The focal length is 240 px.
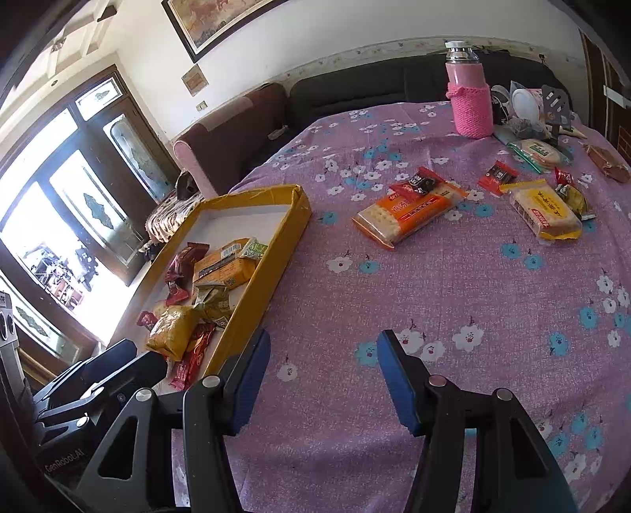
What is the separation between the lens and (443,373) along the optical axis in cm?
15.1

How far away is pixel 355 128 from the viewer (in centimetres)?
51.4

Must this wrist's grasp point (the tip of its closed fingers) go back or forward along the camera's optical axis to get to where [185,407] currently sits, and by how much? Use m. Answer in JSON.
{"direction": "back", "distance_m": 0.070}

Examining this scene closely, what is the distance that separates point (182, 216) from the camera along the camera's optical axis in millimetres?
1700

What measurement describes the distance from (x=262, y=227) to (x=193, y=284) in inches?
5.12

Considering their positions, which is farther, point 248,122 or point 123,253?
point 123,253

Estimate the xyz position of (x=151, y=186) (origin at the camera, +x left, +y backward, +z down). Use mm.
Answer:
(2264, -2488, -1133)

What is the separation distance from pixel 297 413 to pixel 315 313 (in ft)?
0.310

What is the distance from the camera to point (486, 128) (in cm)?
30.1

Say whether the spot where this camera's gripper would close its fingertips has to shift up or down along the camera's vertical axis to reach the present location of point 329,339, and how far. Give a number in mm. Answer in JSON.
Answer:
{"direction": "down", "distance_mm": 22}

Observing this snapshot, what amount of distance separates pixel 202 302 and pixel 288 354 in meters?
0.104

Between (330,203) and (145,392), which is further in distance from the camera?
(330,203)

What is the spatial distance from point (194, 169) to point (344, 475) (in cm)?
151.9

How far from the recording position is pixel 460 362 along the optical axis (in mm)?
151

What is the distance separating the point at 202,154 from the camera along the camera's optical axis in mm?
1133

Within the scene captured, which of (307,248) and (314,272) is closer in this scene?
(314,272)

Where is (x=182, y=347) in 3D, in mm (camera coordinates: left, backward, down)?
(153, -225, 83)

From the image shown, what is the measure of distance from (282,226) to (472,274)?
0.200 meters

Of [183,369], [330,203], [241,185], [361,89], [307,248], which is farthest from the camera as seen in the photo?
[361,89]

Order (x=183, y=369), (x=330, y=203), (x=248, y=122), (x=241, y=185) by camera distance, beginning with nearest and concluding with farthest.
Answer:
(x=183, y=369), (x=330, y=203), (x=241, y=185), (x=248, y=122)

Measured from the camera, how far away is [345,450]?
5.17 inches

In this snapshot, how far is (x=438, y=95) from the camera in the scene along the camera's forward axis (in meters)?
0.965

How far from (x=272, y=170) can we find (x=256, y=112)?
128.8 centimetres

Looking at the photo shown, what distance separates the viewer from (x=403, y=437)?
12.6cm

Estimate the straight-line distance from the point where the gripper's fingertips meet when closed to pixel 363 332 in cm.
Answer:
7.7

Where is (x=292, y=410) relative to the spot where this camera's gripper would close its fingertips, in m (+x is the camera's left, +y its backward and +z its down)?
(0.025, -0.041, 0.075)

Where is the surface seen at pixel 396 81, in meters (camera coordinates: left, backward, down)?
(-0.431, -1.043, -1.105)
